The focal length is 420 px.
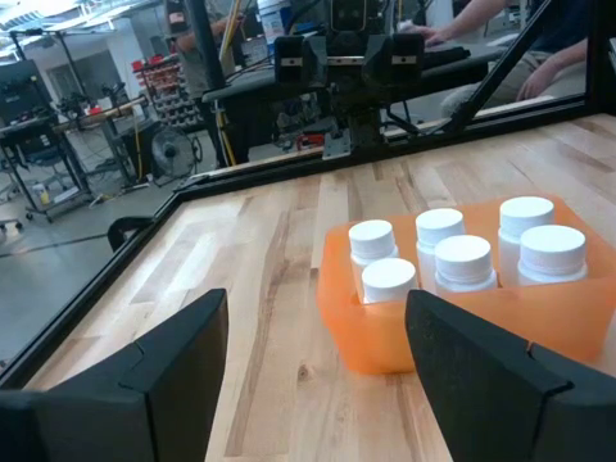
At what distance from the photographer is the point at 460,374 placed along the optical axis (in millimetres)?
82

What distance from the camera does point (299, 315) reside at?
0.39m

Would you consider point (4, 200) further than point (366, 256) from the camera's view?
Yes

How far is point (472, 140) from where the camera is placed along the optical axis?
0.70 metres

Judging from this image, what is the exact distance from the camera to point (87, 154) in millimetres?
3610

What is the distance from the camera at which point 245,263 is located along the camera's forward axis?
19.37 inches

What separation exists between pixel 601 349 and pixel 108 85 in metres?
4.36

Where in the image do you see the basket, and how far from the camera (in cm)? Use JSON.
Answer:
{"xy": [566, 315], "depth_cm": 24.8}

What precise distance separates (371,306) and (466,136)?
52.8 cm

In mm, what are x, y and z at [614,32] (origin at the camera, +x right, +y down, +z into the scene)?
(441, -287, 629)

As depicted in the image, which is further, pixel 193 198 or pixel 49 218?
pixel 49 218

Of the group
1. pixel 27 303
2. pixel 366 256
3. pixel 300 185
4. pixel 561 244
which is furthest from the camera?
pixel 27 303

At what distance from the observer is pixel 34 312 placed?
2.10 m

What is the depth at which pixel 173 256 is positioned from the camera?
568mm

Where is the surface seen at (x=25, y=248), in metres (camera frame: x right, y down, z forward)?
(-2.103, 0.129, 2.932)

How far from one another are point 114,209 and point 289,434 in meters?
3.34

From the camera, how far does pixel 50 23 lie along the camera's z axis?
3767mm

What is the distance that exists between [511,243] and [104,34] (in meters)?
4.39
